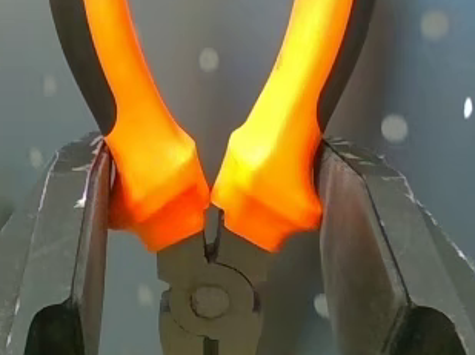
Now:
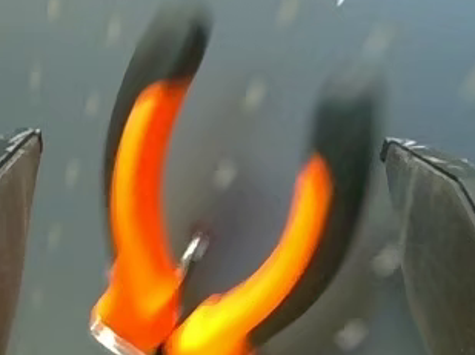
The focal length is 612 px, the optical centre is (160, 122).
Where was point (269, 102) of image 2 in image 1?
hidden
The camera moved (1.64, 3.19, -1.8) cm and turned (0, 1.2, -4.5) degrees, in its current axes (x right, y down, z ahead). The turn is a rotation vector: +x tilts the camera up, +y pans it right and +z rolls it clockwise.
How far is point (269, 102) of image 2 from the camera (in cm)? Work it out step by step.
Same point in image 1: hidden, so can't triangulate
Depth ≈ 16.6 cm
